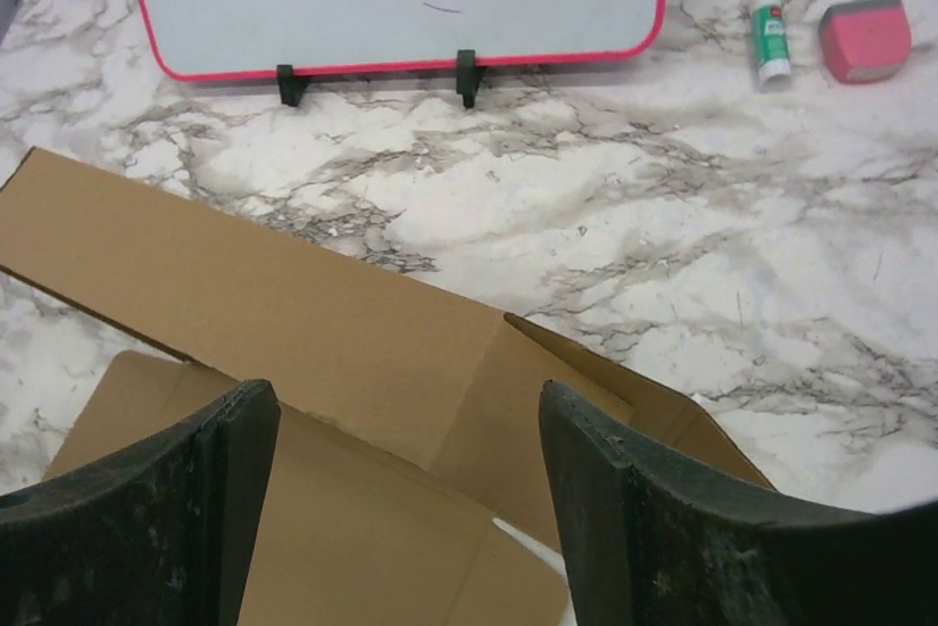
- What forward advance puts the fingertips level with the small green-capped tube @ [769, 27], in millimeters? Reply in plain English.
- Projected onto the approach axis, the distance from the fingertips to the small green-capped tube @ [769, 27] comes to 328 millimeters.
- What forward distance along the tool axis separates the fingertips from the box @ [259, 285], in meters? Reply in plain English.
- The forward distance from the fingertips along the gripper's pointing direction to the box @ [259, 285] is 0.070 meters.
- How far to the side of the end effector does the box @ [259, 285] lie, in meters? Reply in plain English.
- The side offset from the fingertips to the box @ [259, 285] works out to 0.058 meters to the left.
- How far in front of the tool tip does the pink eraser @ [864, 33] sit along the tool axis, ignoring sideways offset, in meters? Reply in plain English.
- The approach depth from the fingertips to the pink eraser @ [864, 33] is about 0.303 meters.
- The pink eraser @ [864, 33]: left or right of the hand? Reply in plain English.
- Compared with the jaws, the pink eraser @ [864, 33] is off to the right.
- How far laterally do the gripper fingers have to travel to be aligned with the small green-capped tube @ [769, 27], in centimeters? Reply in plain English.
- The off-center distance of the small green-capped tube @ [769, 27] from the gripper centerline is 24.4 centimeters to the right.
